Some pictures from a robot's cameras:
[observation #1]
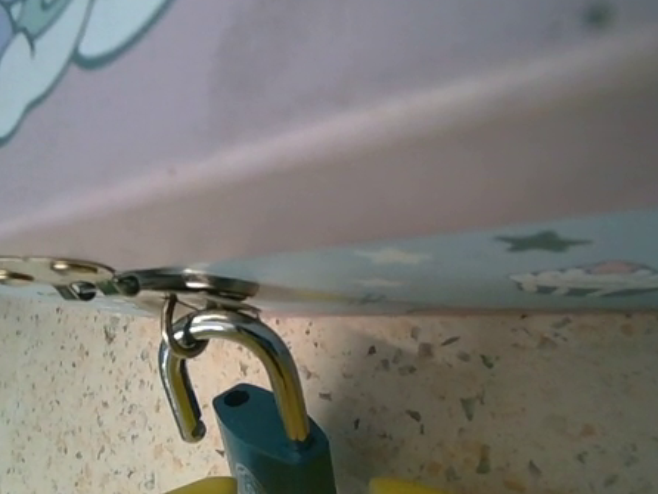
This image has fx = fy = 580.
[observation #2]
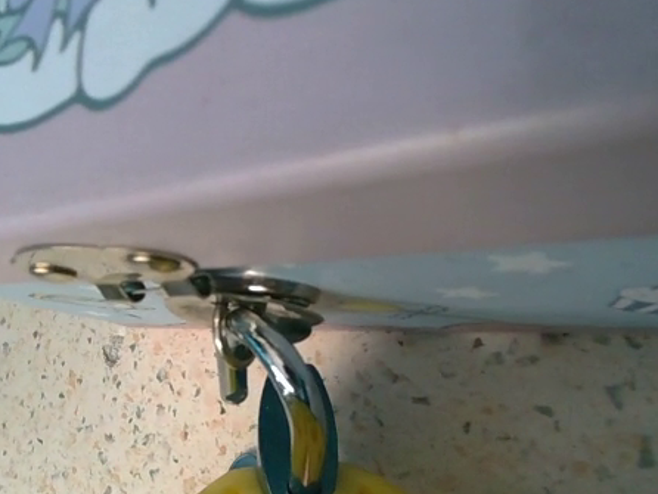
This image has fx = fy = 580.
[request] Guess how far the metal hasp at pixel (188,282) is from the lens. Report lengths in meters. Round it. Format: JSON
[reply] {"result_m": 0.07}
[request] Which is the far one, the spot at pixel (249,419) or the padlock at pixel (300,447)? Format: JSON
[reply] {"result": "spot at pixel (249,419)"}
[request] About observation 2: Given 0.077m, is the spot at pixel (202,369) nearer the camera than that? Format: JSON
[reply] {"result": false}
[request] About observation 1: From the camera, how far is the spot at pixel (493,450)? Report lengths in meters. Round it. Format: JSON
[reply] {"result_m": 0.09}
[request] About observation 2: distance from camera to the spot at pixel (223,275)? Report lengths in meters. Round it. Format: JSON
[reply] {"result_m": 0.07}
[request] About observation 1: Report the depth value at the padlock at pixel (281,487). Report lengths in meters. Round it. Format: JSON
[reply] {"result_m": 0.09}
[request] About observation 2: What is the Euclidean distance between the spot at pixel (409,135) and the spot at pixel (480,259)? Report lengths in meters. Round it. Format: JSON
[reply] {"result_m": 0.02}
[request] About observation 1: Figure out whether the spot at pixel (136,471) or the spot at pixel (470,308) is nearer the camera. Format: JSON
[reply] {"result": "spot at pixel (470,308)"}
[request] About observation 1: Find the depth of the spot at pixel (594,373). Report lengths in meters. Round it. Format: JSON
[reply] {"result_m": 0.08}
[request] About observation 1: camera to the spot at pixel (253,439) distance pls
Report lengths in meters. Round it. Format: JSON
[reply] {"result_m": 0.09}
